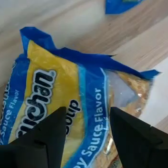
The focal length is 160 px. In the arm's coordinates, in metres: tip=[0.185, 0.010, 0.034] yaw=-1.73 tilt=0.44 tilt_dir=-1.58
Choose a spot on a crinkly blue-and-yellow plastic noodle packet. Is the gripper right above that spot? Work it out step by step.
Crinkly blue-and-yellow plastic noodle packet: pixel (72, 109)
Going straight down, the gripper lands at: (87, 113)
Offset right in the image: about -0.010 m
Offset up in the image: about 0.003 m
Image right, in the arm's axes = (cos(yaw), sin(yaw)) = (cos(-1.73), sin(-1.73)) = (-0.159, -0.987)
Image up, in the arm's axes = (-sin(yaw), cos(yaw)) = (0.987, -0.159)
Move = offset right * image right + offset up * image up = -0.010 * (-0.159, -0.987) + 0.003 * (0.987, -0.159) = (0.005, 0.009) m
New position = tip + move = (0.185, 0.010) + (0.005, 0.009) = (0.190, 0.019) m
Distance to move = sqrt(0.005^2 + 0.009^2) = 0.010 m
Lined up (within 0.02 m)? 0.010 < 0.02, so yes
